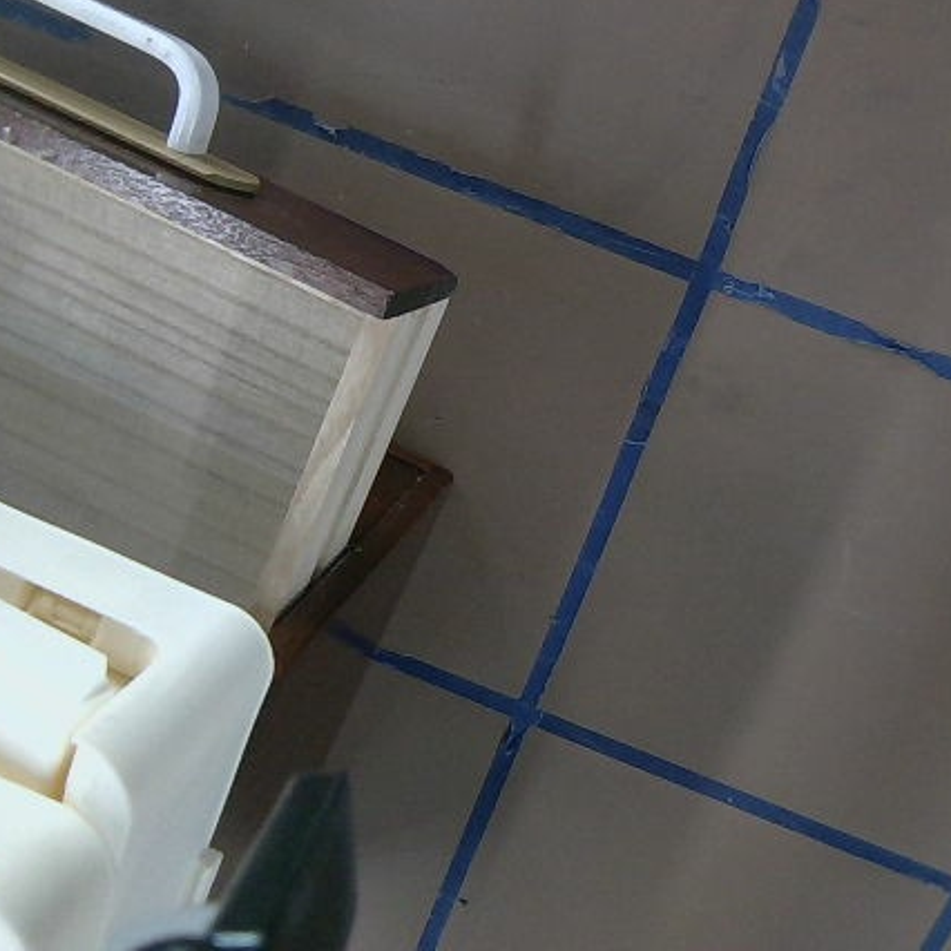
> Test item: indicate whether the white handle at (199, 97) is located left or right of the gripper.
Left.
> What's the distance from my viewpoint to the white handle at (199, 97)?
314 mm.
